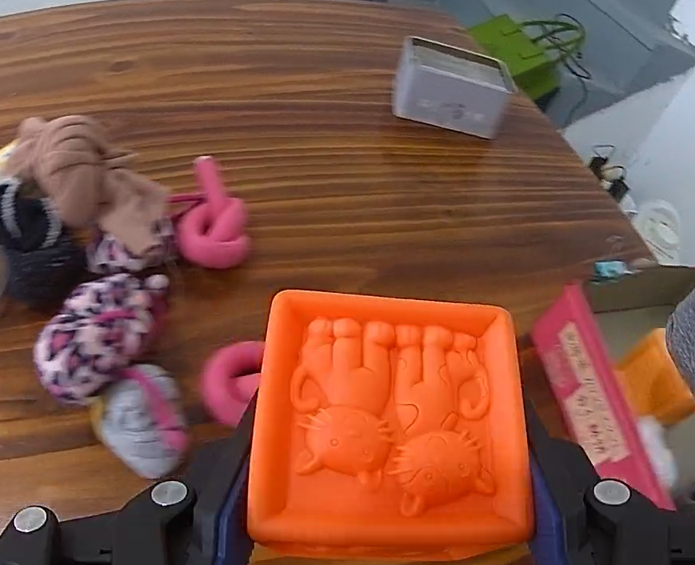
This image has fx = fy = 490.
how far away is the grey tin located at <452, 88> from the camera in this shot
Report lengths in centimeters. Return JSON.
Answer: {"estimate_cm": 43.4}
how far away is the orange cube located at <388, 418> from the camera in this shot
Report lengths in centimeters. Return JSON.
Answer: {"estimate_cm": 9.2}
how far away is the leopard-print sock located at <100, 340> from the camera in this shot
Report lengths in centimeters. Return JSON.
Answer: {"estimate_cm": 21.2}
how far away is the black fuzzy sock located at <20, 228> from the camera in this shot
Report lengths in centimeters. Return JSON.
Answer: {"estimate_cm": 23.9}
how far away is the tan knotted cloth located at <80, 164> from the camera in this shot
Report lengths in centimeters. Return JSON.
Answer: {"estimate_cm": 24.7}
